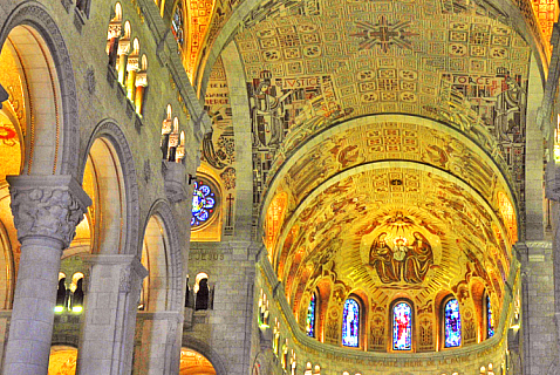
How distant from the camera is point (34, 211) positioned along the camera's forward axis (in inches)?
673

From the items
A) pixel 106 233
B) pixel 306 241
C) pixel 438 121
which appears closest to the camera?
pixel 106 233

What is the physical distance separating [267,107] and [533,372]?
1228 cm

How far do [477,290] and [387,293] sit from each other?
4.80 meters

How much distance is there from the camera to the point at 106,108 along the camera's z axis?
19496mm

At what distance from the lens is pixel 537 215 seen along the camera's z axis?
31.0m

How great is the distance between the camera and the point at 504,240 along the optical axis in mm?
36984

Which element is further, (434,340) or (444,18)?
(434,340)

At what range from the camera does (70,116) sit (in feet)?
57.7

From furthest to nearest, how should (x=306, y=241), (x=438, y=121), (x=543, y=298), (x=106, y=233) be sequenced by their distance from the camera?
(x=306, y=241) > (x=438, y=121) > (x=543, y=298) > (x=106, y=233)

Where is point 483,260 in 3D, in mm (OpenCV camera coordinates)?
(8834, 3181, 43469)

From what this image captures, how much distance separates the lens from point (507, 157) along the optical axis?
106ft

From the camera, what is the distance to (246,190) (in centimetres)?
3416

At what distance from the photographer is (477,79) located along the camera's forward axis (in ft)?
107

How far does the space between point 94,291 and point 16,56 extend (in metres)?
5.53

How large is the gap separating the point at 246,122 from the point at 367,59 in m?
4.53

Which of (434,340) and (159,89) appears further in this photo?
(434,340)

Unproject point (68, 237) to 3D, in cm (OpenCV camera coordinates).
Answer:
(-355, 84, 1732)

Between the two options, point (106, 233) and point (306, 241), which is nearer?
point (106, 233)

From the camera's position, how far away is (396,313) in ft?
166

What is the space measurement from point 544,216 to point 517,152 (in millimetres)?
2376

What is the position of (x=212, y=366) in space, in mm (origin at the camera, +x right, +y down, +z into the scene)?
(-2231, 5954, 33828)

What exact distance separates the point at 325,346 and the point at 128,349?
28071 mm
